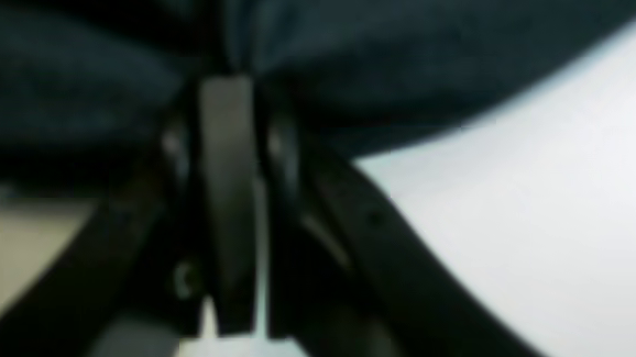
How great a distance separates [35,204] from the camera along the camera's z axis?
12.1 centimetres

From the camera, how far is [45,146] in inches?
4.68

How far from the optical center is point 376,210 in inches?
3.32

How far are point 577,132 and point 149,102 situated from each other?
3.64 inches

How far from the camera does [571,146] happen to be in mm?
138

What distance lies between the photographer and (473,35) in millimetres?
132

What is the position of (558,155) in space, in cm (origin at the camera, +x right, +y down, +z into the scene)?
(5.1, -0.5, 13.7)

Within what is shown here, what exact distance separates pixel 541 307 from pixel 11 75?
0.122 meters

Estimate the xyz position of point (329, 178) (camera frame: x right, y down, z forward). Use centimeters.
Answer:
(0.1, 0.0, 9.0)

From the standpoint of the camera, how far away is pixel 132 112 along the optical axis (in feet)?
0.398

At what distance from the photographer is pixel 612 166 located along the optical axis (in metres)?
0.138

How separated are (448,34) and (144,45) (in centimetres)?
6.5

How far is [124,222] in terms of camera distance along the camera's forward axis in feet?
0.261

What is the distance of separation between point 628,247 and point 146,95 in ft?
0.351

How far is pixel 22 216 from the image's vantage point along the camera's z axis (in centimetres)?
12.2

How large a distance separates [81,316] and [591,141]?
115 mm

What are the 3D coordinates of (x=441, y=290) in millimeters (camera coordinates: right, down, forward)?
(14, 13, 70)

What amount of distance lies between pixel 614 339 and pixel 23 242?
0.413ft
